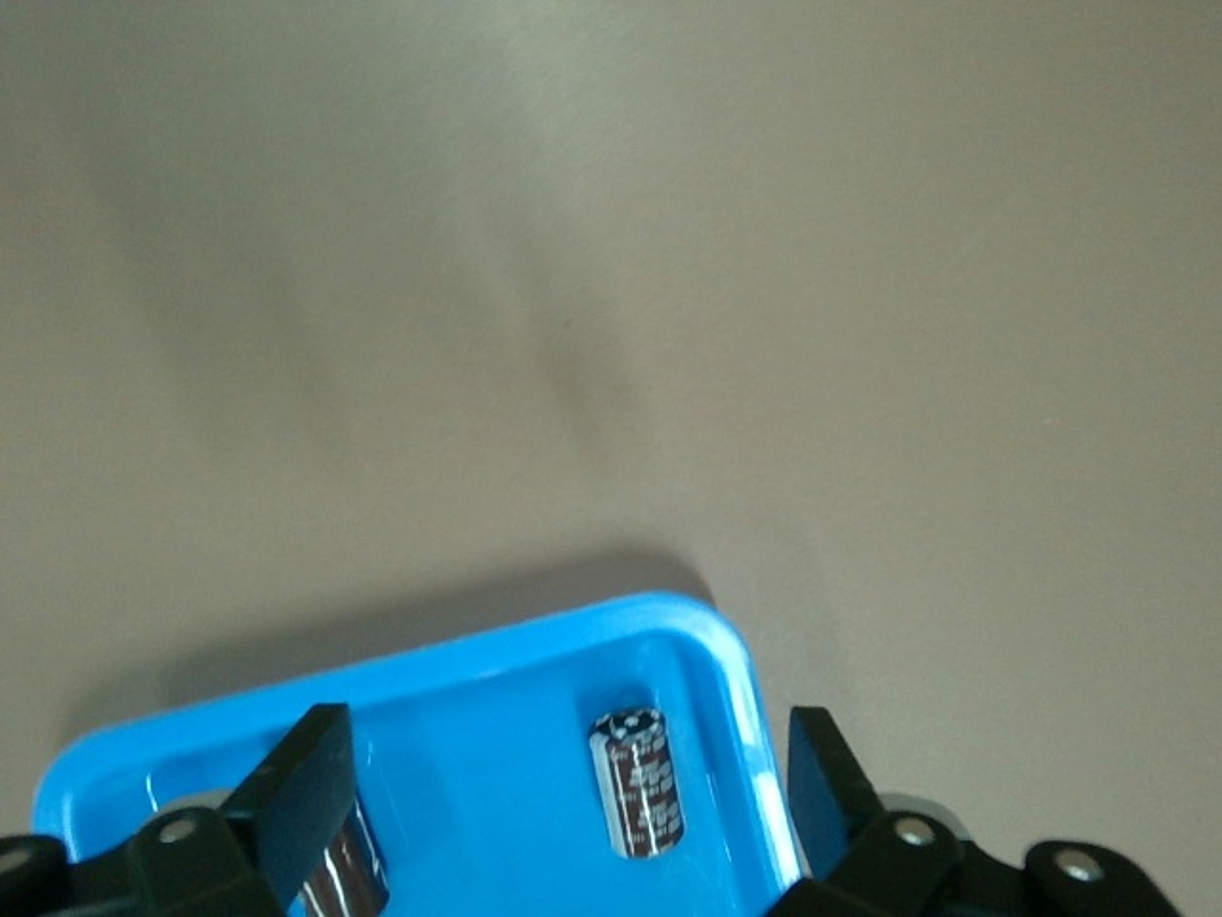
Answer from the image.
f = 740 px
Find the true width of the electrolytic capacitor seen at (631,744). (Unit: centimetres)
2.7 cm
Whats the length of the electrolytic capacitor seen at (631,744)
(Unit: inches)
2.0 in
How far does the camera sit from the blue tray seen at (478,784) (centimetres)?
29.5 cm
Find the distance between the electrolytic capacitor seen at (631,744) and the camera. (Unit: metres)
0.267 m
